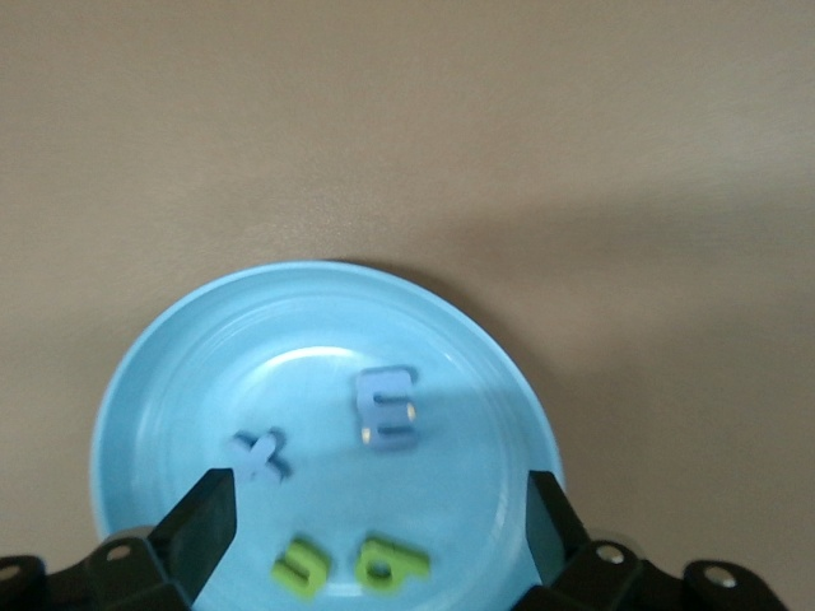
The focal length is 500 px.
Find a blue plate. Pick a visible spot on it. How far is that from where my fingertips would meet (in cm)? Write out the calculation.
Where the fingertips would meet: at (380, 497), depth ~ 16.4 cm
Blue plate: at (261, 350), depth ~ 22.0 cm
Ahead = object depth - fingertip depth = 22.0 - 16.4 = 5.6 cm
Right of the fingertips ~ -5.6 cm
Down from the fingertips ~ -4.5 cm
Straight-line distance = sqrt(ahead**2 + right**2 + down**2) = sqrt(5.6**2 + (-5.6)**2 + (-4.5)**2) = 9.1 cm
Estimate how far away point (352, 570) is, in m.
0.231
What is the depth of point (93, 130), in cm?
21.9
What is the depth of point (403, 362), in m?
0.214
